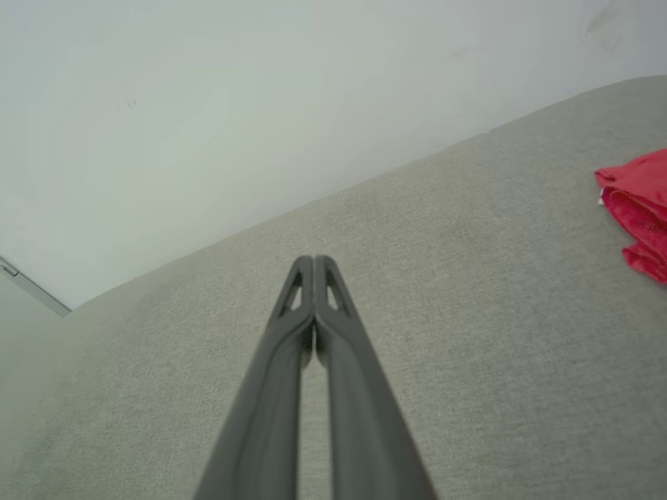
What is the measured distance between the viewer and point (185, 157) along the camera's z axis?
0.66 m

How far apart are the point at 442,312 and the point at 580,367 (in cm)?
8.5

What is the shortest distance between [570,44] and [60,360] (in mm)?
934

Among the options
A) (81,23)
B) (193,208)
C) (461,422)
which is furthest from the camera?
(193,208)

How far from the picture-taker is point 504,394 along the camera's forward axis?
7.87 inches

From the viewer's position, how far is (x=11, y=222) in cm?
77.9

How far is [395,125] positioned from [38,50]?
2.156 ft

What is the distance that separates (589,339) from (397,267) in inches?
5.63

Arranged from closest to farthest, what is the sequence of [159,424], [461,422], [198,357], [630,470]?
1. [630,470]
2. [461,422]
3. [159,424]
4. [198,357]

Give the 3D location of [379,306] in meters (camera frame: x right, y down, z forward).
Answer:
(0.037, 0.046, 0.279)

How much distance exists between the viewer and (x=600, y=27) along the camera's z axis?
516mm

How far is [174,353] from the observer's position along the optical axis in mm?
355

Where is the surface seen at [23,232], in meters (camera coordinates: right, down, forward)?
(-0.795, -0.044, 0.796)

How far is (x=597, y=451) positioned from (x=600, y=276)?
0.11 meters

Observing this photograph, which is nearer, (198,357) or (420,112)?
(198,357)

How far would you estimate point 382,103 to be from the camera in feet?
1.94

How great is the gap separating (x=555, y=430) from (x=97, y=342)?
541mm

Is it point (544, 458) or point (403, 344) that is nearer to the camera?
point (544, 458)

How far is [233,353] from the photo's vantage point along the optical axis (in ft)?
1.03

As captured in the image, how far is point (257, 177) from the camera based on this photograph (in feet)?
2.24

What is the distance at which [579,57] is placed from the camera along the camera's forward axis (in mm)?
542

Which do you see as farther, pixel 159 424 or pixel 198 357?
pixel 198 357

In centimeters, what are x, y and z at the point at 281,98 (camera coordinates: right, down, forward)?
(-9.3, -27.0, 59.1)
